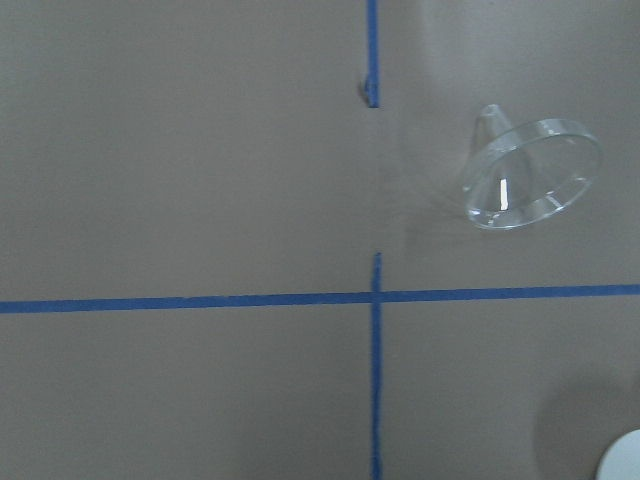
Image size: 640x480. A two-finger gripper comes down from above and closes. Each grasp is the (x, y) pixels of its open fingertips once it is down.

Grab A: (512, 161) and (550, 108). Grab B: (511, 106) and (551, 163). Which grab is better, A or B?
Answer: B

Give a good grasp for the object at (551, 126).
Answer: [[520, 115], [536, 155]]

